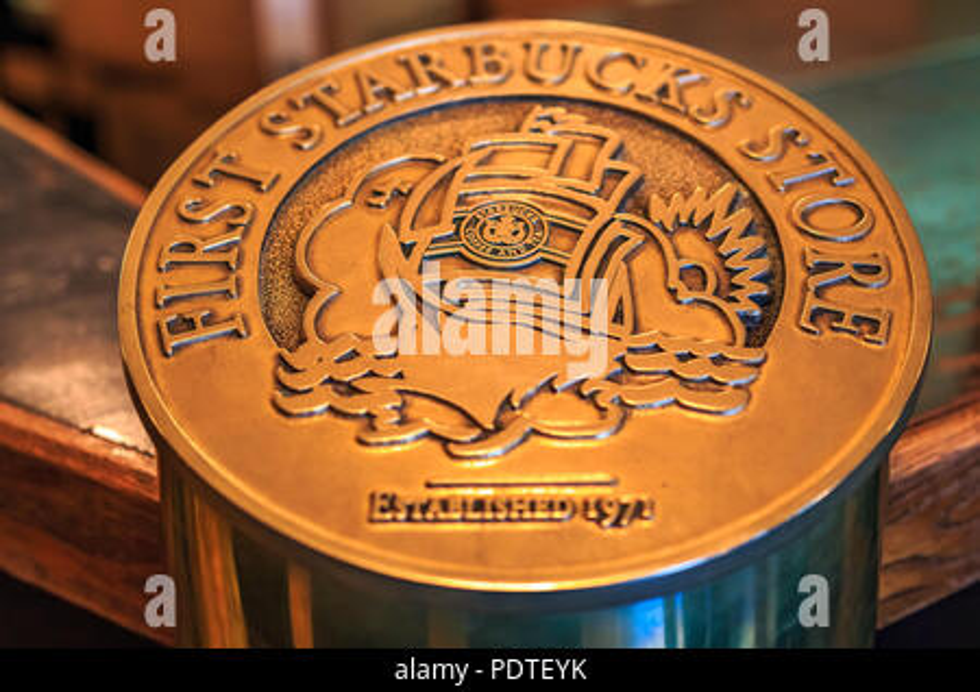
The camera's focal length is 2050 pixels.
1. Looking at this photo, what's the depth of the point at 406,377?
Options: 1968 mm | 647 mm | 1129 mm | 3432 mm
647 mm
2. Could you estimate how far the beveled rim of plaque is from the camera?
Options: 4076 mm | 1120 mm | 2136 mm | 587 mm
587 mm
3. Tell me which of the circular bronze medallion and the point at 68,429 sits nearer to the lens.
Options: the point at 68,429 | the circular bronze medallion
the circular bronze medallion
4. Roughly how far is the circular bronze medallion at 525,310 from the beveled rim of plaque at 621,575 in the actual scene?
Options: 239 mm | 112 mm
112 mm
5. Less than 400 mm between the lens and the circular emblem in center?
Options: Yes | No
No
